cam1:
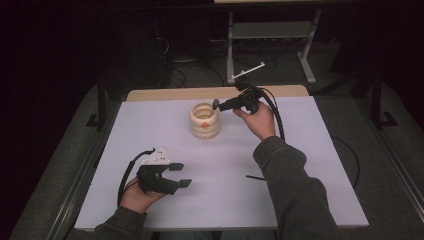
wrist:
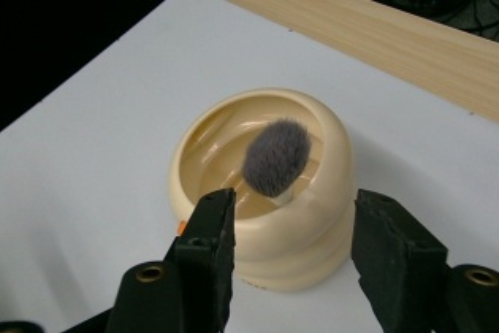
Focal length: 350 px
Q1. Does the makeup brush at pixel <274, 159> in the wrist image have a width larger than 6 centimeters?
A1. Nope

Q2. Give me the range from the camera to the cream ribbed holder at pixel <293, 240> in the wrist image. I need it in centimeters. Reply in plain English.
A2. I'd say 16.3 centimeters.

